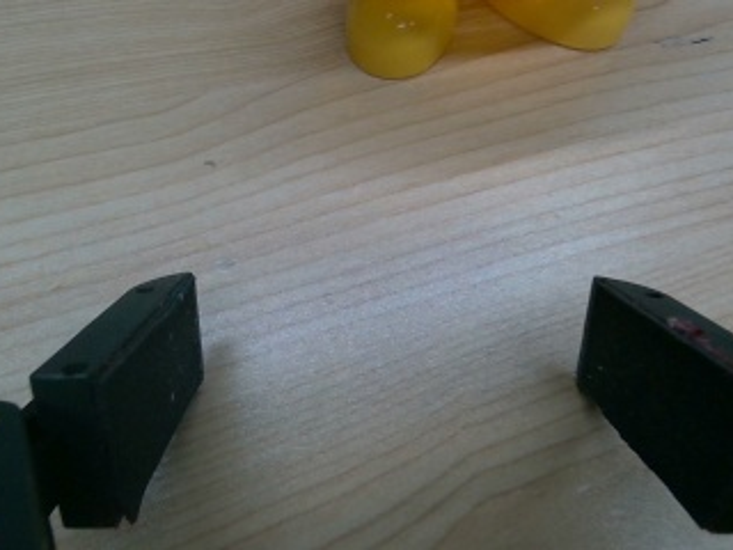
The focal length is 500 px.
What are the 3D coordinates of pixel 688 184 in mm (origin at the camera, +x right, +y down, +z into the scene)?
(83, -23, 131)

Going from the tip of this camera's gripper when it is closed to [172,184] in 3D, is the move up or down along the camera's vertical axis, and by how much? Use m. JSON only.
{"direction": "up", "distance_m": 0.030}

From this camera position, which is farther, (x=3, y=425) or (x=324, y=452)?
(x=324, y=452)

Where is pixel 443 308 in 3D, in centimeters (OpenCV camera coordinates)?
(1.7, 0.7, 11.1)

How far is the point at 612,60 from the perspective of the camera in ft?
0.50

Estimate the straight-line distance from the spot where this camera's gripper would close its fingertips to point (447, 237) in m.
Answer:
0.02

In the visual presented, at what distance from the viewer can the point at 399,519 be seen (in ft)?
0.29

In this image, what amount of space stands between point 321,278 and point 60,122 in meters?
0.09

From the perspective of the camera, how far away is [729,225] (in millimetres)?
126

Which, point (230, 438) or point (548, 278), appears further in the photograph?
point (548, 278)

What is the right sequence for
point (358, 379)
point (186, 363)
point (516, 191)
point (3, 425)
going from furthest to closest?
point (516, 191), point (358, 379), point (186, 363), point (3, 425)

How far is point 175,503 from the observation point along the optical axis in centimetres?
8.9

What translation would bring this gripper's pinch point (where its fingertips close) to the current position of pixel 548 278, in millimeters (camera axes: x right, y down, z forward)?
(37, -7, 2)

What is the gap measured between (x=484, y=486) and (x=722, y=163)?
0.356 ft

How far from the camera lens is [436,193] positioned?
12.6cm

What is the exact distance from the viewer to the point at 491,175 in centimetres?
12.9

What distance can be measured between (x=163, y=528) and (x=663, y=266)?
120 millimetres

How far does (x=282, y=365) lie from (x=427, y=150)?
68mm

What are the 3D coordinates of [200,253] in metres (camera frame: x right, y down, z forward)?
(-0.039, -0.005, 0.114)

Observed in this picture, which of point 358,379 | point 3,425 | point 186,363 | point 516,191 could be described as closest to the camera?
point 3,425

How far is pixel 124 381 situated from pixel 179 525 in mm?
39

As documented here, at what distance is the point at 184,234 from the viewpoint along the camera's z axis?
116 millimetres

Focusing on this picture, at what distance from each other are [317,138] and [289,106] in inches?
0.57

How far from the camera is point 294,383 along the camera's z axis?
0.330 ft

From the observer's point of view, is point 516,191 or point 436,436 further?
point 516,191

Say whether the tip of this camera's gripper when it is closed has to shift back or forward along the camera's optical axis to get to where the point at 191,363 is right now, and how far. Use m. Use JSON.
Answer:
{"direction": "back", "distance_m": 0.026}

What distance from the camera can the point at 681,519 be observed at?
3.66 inches
